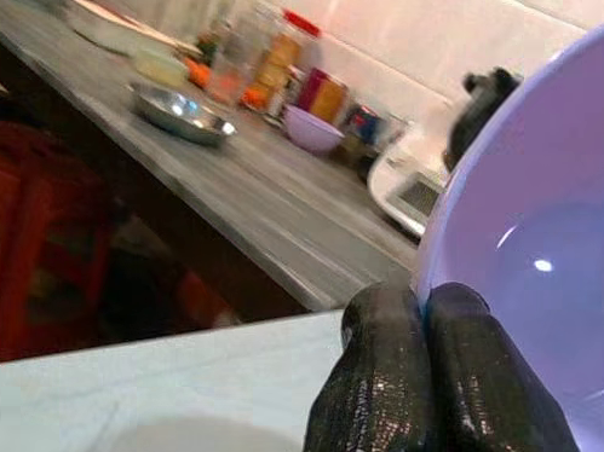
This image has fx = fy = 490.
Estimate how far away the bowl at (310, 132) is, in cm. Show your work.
Physical size ≈ 12.1 cm
Opposite edges: (284, 118), (334, 146)
Size in pixels = √((334 - 284)² + (146 - 118)²) = 57 px
Depth = focal length × physical size / size in pixels = 490 × 12.1 / 57 = 104.0 cm
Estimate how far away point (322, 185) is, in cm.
85.4
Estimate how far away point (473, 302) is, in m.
0.085
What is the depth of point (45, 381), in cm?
21.5
